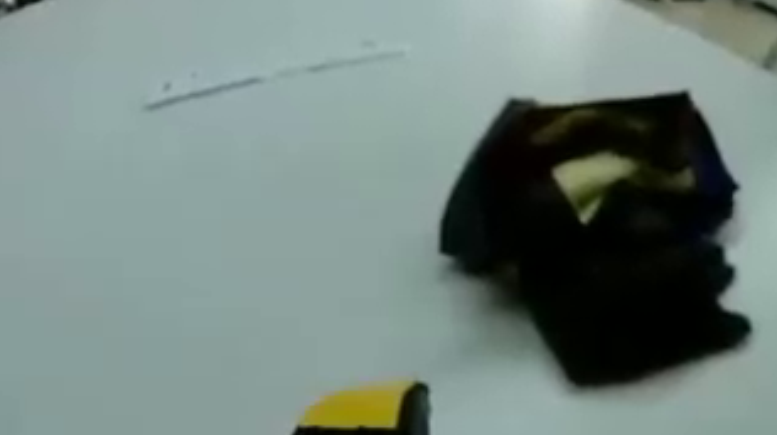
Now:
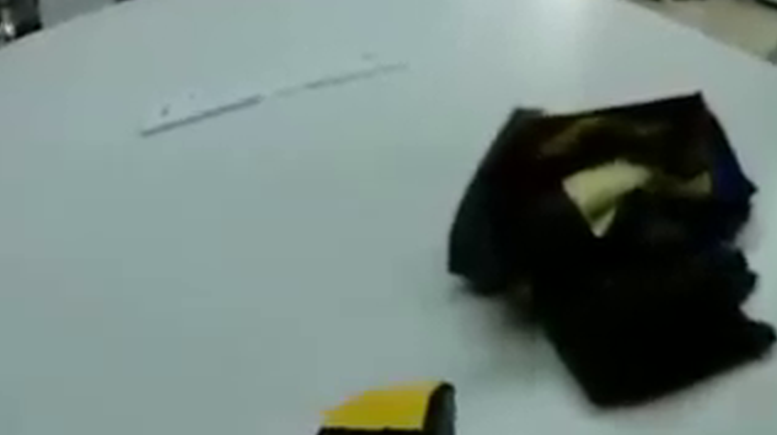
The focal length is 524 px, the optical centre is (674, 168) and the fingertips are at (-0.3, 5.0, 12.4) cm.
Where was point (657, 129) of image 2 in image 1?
[649, 124]
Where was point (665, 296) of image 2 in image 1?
[646, 283]
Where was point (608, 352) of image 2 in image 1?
[592, 336]
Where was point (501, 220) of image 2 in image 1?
[492, 205]
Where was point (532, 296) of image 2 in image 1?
[519, 277]
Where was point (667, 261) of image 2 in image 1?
[650, 251]
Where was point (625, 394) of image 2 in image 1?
[606, 376]
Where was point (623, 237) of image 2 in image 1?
[608, 225]
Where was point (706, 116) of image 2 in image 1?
[692, 114]
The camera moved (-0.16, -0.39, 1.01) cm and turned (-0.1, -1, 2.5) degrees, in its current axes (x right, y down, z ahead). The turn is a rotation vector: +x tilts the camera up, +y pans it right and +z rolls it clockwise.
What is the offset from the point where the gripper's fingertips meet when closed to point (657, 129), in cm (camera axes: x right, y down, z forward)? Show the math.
Match in image 1: (649, 124)
Lens distortion: small
With the camera's turn undone = (649, 124) rotated by (0.1, 1, -2.5) degrees = (656, 124)
Disparity in y = 124 − 129 = -5 px, too small to triangulate
Depth by eye ≈ 30.1 cm
Right of the camera = (x − centre x) × depth / focal length = (657 − 674) × 30.1 / 524 = -1.0 cm
Down from the camera = (y − centre y) × depth / focal length = (129 − 168) × 30.1 / 524 = -2.2 cm
Offset = (right, down, depth) − fingertips = (-1.0, -2.2, 30.1) − (-0.3, 5.0, 12.4) = (-0.7, -7.2, 17.7) cm
Between the fingers? no
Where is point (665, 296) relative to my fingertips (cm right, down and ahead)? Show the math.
Match in image 1: (646, 283)
Lens distortion: too large to triangulate
Depth by eye ≈ 24.7 cm
Right of the camera ≈ -0.4 cm
Down from the camera ≈ 6.2 cm
Offset = (right, down, depth) − fingertips = (-0.4, 6.2, 24.7) − (-0.3, 5.0, 12.4) = (-0.1, 1.2, 12.3) cm
Between the fingers? no
